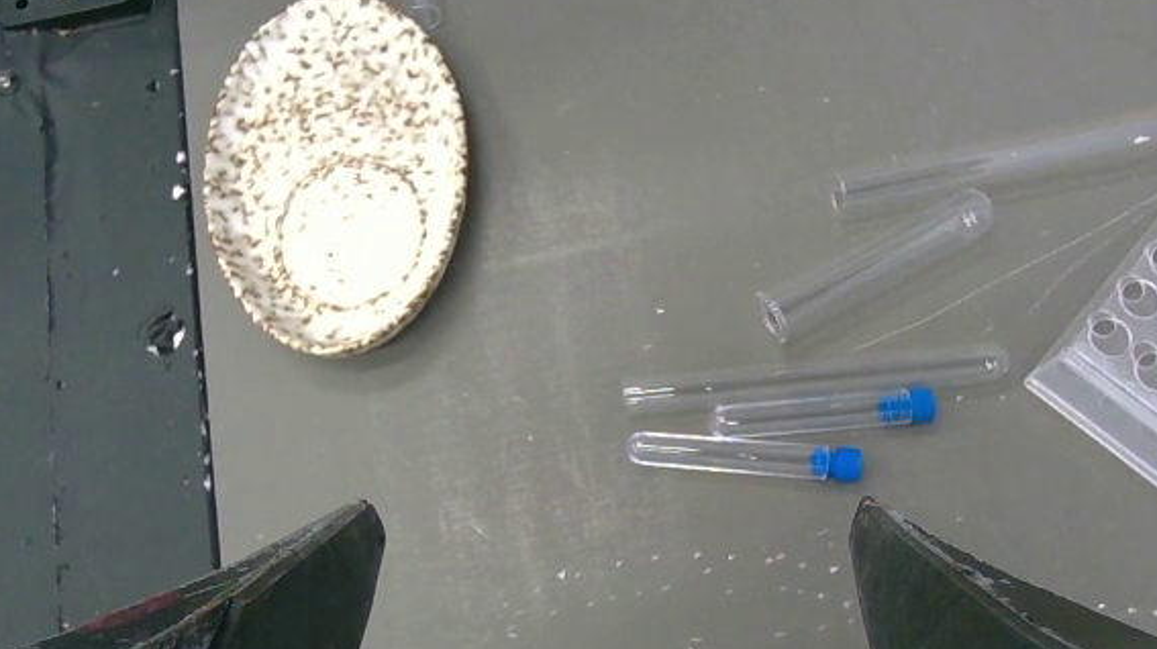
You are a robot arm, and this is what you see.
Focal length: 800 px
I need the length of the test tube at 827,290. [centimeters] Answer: 10.6 cm.
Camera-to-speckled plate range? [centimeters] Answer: 34.5 cm.
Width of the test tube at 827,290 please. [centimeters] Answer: 2.1 cm.
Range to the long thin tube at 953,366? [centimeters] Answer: 31.2 cm.
